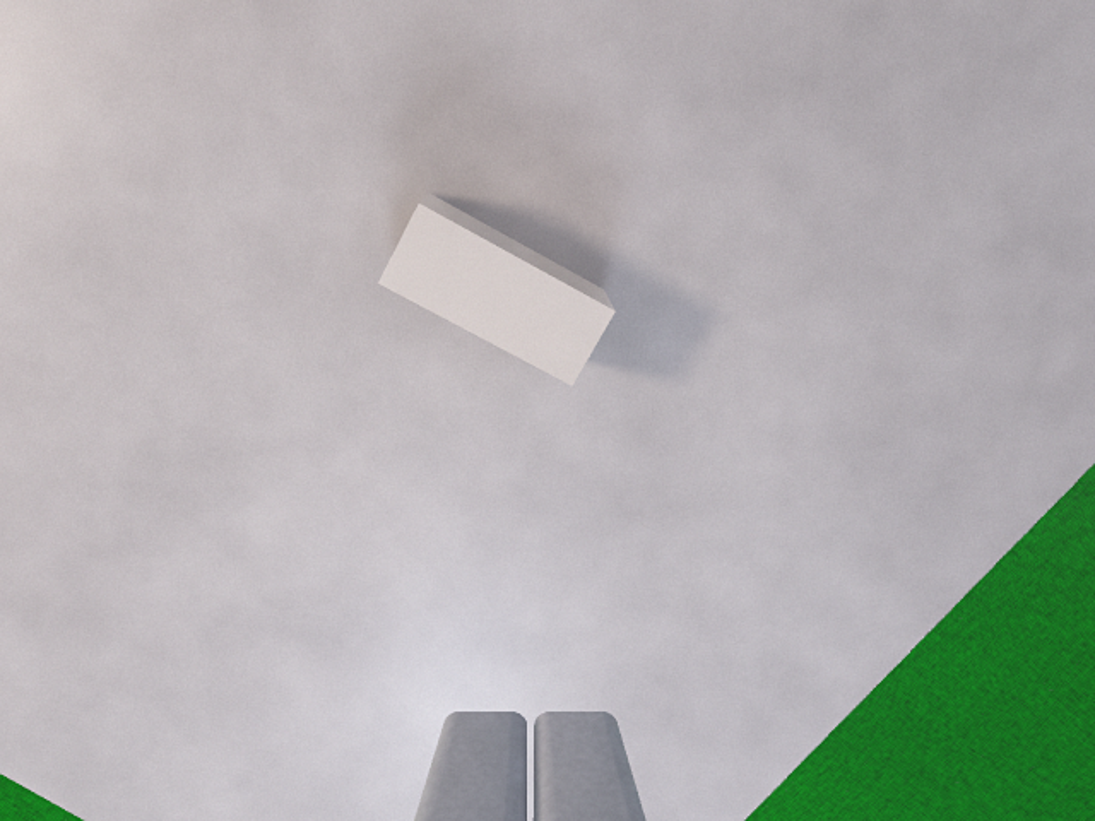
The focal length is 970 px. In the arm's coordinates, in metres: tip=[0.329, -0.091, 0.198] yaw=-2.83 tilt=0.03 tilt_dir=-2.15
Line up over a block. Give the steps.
Block: at (498, 289)
Spot straight below the gripper: (516, 324)
Error right in the image ≈ -0.006 m
Error up in the image ≈ 0.011 m
Image right, in the arm's axes = (cos(yaw), sin(yaw)) = (cos(-2.83), sin(-2.83)) = (-0.952, -0.307)
Image up, in the arm's axes = (-sin(yaw), cos(yaw)) = (0.307, -0.952)
Move = error right * image right + error up * image up = -0.006 * (-0.952, -0.307) + 0.011 * (0.307, -0.952) = (0.009, -0.009) m
Target = tip + move = (0.329, -0.091) + (0.009, -0.009) = (0.338, -0.100) m
Distance to move = sqrt(0.009^2 + (-0.009)^2) = 0.013 m
Lined up before moving (within 0.02 m)? 0.013 < 0.02, so yes
